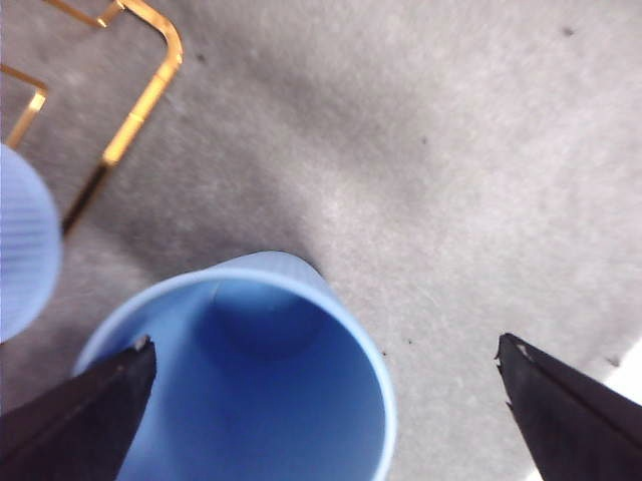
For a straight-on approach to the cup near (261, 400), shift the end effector 2.9 centimetres left and 5.8 centimetres down.
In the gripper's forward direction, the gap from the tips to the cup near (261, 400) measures 5.0 centimetres.
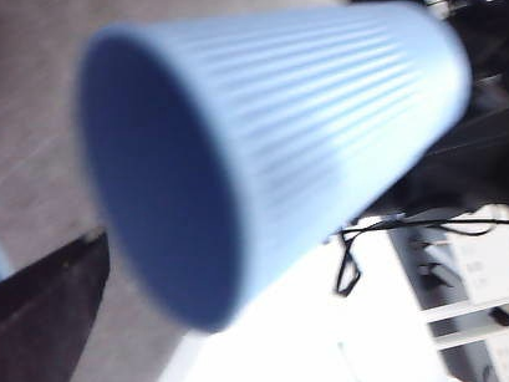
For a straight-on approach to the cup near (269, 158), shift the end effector 0.9 centimetres left and 2.7 centimetres up.
